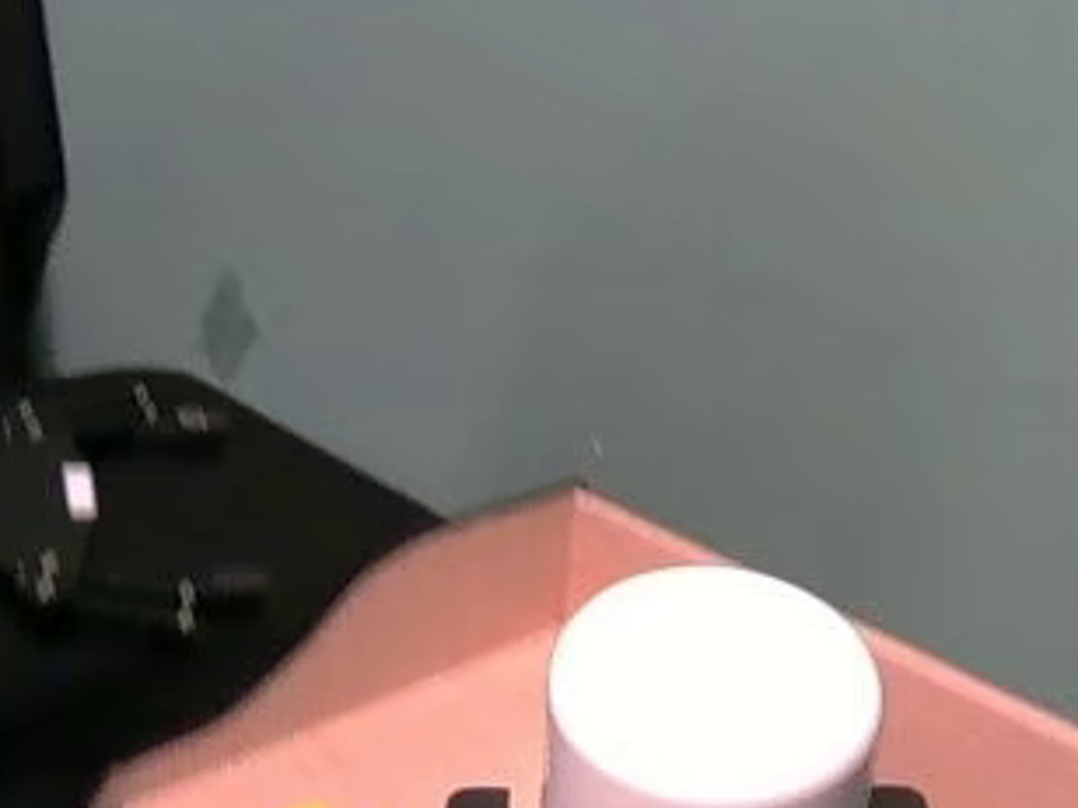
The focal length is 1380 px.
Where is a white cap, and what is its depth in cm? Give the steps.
Location: (712, 704)
Opposite edges: (546, 751), (871, 769)
Size in pixels = √((871 − 546)² + (769 − 751)²) = 325 px
Real size ≈ 3.1 cm
Distance = focal length × real size / size in pixels = 1380 × 3.1 / 325 = 13.2 cm
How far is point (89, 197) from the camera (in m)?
1.021
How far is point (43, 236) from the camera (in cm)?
106.8
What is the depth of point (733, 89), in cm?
58.9
